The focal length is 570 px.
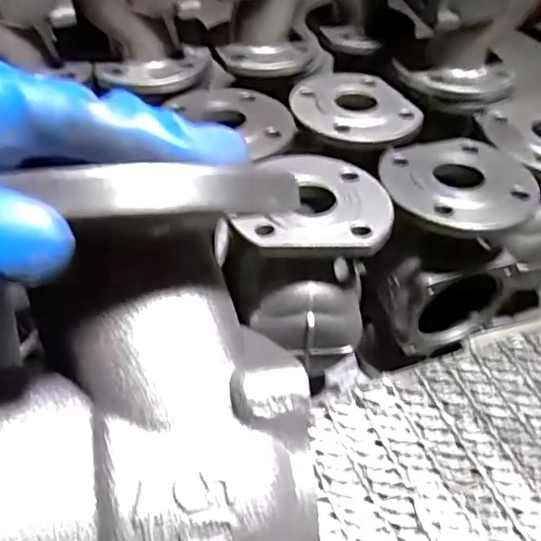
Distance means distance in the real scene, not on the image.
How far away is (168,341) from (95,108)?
88 mm

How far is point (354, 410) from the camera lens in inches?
18.67

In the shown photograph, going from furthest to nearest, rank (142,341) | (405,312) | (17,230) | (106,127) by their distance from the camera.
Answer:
1. (405,312)
2. (142,341)
3. (106,127)
4. (17,230)

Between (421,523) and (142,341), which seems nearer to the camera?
(142,341)

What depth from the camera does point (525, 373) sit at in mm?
503

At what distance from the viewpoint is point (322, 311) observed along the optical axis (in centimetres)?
56.2

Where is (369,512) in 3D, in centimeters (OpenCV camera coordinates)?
(7.2, 17.7, 42.0)

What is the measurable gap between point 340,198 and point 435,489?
26.6 cm

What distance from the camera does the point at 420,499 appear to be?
0.428 m

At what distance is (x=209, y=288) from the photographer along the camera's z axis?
231 mm

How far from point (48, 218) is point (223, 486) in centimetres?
11.2

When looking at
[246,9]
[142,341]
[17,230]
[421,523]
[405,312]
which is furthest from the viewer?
[246,9]

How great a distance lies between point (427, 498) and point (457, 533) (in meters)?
0.030

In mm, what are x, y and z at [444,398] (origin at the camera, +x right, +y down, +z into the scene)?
(147, 108, 486)

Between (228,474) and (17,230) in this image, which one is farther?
(228,474)

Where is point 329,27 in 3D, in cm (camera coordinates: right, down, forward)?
(7.8, -32.3, 76.3)

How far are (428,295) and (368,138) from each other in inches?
7.24

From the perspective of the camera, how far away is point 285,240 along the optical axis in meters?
0.509

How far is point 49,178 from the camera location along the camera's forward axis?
0.568ft

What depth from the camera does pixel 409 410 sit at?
476 mm

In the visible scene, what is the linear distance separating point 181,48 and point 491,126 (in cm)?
39.0

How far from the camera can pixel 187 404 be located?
216mm

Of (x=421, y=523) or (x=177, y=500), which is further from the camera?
(x=421, y=523)
